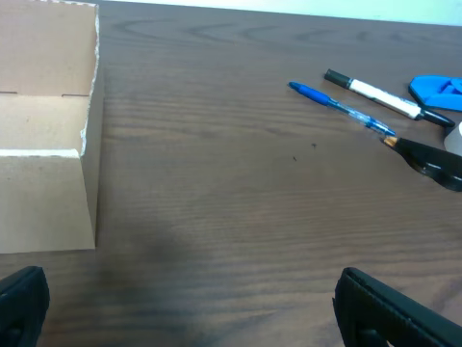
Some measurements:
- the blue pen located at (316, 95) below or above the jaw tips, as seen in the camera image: Above.
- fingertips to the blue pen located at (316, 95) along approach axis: 336 millimeters.
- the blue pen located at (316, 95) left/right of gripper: Right.
